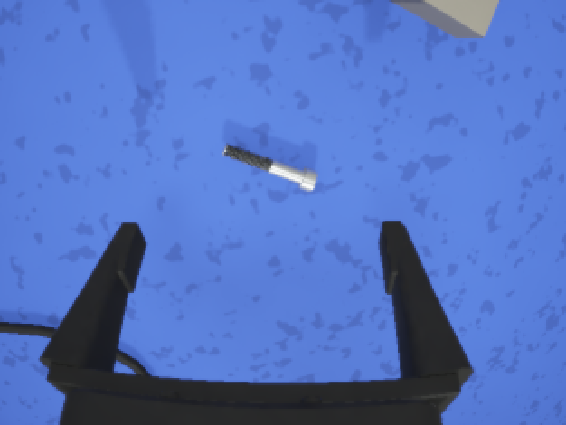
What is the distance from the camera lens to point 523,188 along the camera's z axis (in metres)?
0.199

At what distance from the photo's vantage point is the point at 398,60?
170 millimetres

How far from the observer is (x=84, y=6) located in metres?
0.149

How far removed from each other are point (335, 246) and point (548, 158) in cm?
12.1

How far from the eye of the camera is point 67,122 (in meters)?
0.165

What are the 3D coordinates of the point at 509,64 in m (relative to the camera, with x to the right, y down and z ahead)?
(0.106, -0.068, 0.175)

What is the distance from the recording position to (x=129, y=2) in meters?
0.151

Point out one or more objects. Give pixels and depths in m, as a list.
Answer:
- bolt (273,167): 0.173 m

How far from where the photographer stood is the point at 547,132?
18.9 centimetres

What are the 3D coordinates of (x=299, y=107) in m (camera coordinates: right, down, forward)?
(0.007, -0.043, 0.173)

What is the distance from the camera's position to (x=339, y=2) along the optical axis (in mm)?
160

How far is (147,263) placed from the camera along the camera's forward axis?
191 millimetres
